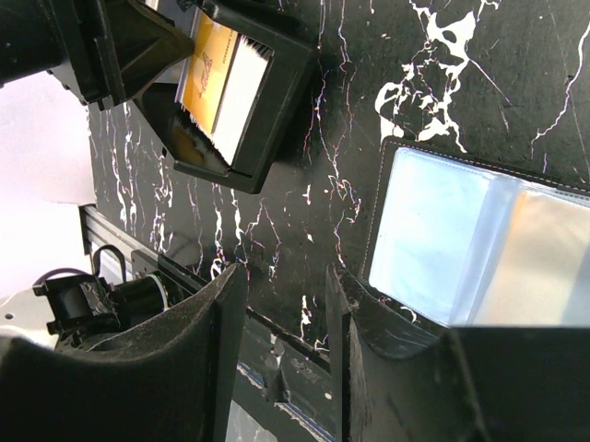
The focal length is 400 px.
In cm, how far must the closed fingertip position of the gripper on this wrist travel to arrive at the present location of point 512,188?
12.7

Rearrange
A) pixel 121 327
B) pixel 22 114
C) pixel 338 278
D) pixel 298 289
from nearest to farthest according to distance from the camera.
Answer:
pixel 338 278
pixel 298 289
pixel 121 327
pixel 22 114

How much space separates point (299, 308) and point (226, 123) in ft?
0.54

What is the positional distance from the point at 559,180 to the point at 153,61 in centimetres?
26.6

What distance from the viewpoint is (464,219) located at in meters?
0.22

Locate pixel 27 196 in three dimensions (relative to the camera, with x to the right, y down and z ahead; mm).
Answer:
(-449, -41, 677)

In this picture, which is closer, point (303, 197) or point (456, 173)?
point (456, 173)

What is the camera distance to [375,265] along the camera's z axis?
0.27 meters

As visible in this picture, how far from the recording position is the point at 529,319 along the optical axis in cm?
20.0

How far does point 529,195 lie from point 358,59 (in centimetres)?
13.7

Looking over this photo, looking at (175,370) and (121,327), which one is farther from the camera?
(121,327)

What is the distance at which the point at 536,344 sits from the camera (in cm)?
3.3

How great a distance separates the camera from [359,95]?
10.36 inches

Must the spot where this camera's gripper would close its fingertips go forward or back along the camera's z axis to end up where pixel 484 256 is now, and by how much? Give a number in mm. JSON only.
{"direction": "forward", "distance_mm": 63}

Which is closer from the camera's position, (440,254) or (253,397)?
(440,254)

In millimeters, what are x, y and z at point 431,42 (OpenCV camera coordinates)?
(77, -100, 222)

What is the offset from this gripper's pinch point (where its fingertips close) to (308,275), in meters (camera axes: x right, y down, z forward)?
(0.015, 0.026, 0.181)

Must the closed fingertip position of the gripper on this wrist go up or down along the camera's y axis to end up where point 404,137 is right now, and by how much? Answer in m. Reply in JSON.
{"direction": "up", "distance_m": 0.070}

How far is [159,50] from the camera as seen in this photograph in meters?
0.29

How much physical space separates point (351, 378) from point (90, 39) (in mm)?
241

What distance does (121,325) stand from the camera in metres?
0.47

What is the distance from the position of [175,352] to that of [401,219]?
0.20 metres

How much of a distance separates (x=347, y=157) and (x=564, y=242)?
143 mm

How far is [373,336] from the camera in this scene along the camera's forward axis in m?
0.08

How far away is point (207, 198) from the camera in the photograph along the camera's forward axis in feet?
1.39

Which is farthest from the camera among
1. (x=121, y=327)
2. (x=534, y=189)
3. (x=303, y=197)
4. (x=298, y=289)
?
(x=121, y=327)

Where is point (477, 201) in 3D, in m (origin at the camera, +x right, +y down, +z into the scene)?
(0.097, -0.010, 0.209)
